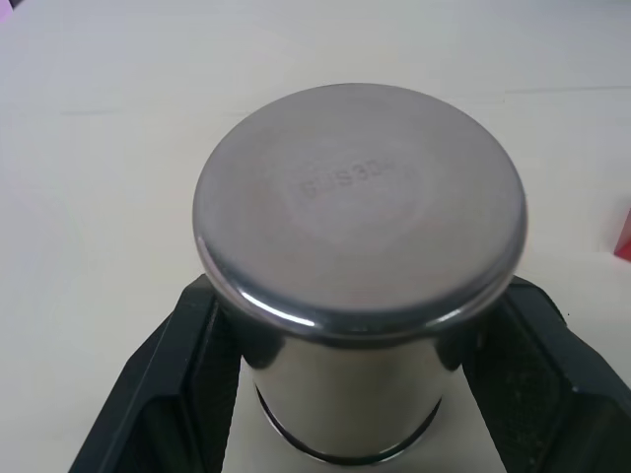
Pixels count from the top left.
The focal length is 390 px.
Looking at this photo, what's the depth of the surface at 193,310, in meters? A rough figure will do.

0.07 meters.

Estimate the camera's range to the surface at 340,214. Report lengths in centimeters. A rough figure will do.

6 centimeters.

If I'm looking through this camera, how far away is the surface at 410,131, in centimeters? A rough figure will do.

7 centimeters.

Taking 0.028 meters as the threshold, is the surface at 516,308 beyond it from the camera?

Yes.

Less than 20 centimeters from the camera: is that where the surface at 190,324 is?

Yes.

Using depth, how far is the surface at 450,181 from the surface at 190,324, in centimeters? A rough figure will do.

5 centimeters.

